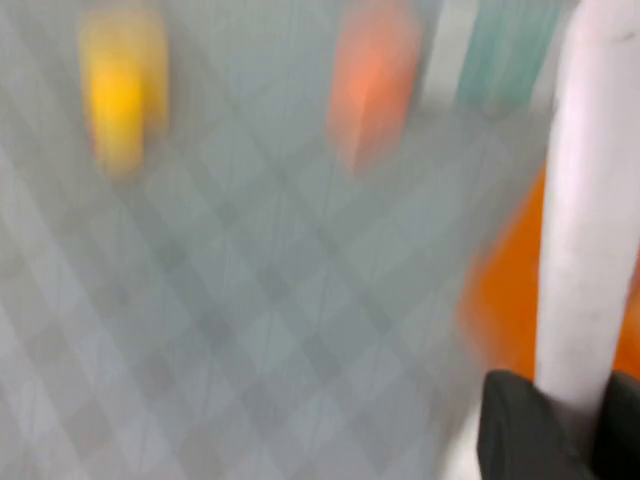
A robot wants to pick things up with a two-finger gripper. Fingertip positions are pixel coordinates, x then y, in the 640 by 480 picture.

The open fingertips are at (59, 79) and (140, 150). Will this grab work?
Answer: No

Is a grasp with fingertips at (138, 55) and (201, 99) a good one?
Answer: No

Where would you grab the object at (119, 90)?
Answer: [[89, 55], [165, 128]]

